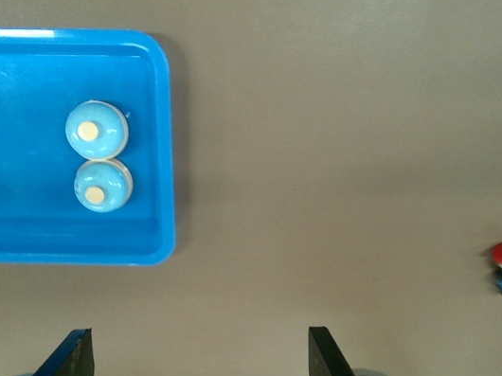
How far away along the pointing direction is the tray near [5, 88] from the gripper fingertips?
25.7 cm
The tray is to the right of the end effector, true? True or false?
false
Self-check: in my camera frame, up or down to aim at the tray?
up
